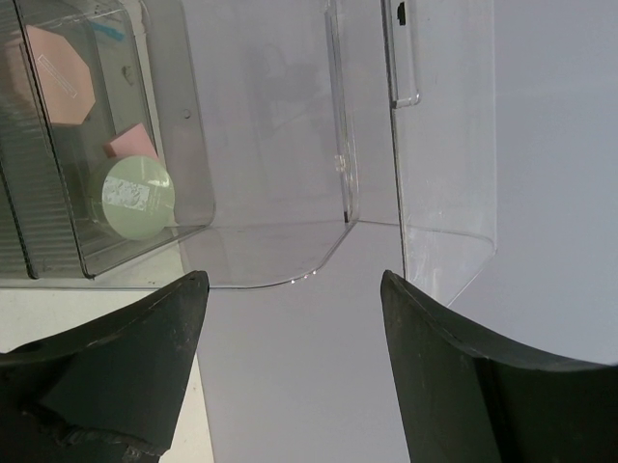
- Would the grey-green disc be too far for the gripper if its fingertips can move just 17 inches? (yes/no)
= no
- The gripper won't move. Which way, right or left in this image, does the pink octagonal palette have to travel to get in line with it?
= right
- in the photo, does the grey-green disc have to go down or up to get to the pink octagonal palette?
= up
